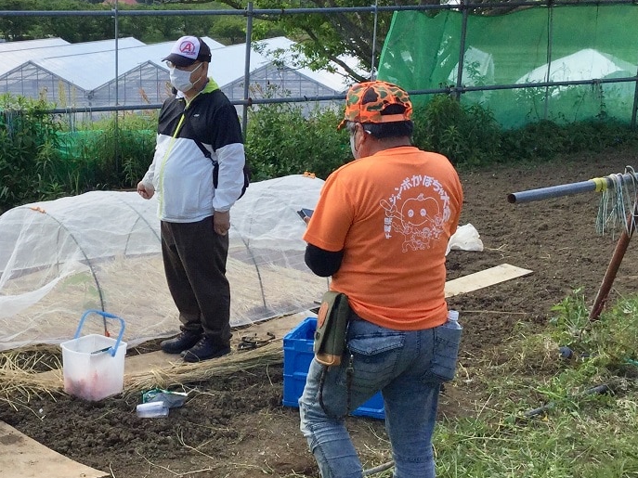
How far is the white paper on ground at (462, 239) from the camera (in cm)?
829.7
